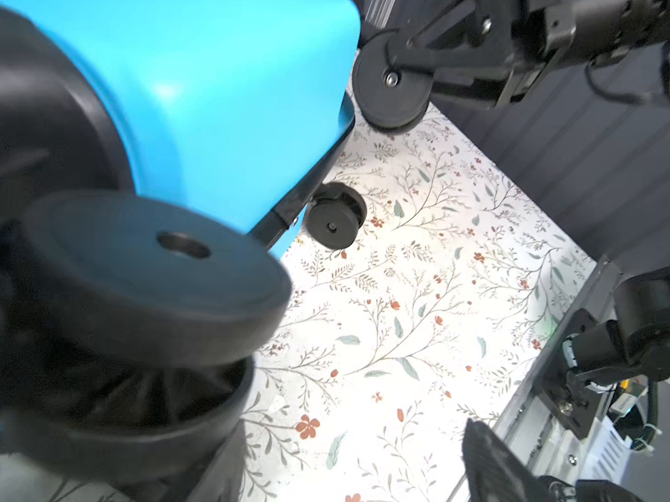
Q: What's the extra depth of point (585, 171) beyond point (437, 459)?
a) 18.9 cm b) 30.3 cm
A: b) 30.3 cm
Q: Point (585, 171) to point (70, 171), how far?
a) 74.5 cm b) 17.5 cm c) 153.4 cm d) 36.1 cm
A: a) 74.5 cm
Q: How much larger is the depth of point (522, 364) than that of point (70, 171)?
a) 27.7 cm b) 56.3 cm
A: a) 27.7 cm
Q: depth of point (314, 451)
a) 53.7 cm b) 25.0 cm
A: b) 25.0 cm
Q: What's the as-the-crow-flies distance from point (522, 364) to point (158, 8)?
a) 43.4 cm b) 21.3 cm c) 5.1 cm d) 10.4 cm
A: a) 43.4 cm
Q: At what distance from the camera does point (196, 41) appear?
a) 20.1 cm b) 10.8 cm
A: b) 10.8 cm
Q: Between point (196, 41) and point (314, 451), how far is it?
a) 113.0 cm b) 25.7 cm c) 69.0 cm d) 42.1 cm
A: b) 25.7 cm
